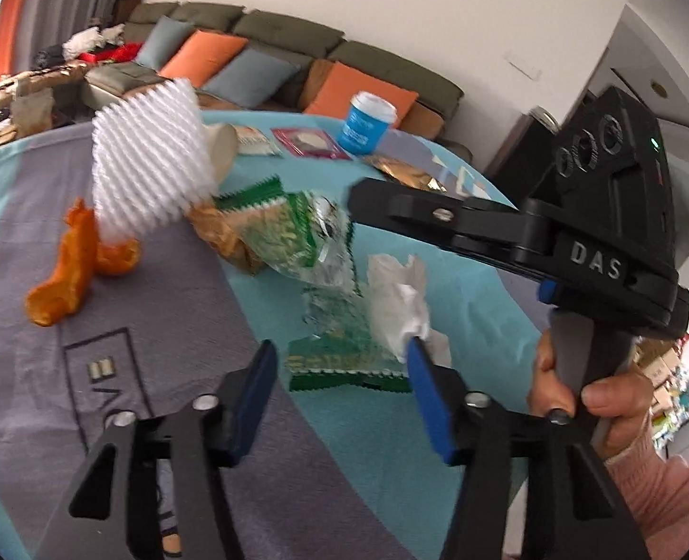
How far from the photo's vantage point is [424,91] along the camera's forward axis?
3.624ft

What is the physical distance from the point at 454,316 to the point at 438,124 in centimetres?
116.6

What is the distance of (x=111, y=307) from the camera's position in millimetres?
137

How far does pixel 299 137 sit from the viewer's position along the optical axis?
14.77 inches

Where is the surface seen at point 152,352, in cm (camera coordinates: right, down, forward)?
(-10.8, 4.1, 13.6)

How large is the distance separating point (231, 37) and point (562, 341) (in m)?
1.835

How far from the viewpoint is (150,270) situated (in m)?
0.167

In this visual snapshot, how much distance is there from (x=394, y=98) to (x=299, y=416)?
4.161ft

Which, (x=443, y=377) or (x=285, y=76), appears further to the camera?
(x=285, y=76)

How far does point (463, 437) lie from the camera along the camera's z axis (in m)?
0.068

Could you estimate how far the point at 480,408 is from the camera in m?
0.074

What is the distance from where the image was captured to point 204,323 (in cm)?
16.3

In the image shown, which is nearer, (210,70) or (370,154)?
(370,154)

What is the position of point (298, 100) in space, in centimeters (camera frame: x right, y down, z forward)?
(-23.0, -89.5, 125.1)

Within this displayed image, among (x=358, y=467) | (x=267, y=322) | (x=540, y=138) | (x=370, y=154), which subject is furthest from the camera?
(x=540, y=138)

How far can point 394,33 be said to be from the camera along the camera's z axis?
110.0 centimetres

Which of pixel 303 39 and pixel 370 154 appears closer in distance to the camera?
pixel 370 154

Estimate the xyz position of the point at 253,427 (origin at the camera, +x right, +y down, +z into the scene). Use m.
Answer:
(-0.028, 0.046, 0.080)

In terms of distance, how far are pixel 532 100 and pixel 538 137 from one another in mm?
218

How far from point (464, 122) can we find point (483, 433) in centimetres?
157.1

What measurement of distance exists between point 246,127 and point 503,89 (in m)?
1.398

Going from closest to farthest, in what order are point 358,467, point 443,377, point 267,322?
point 443,377 < point 358,467 < point 267,322

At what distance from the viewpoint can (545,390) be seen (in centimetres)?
13.8
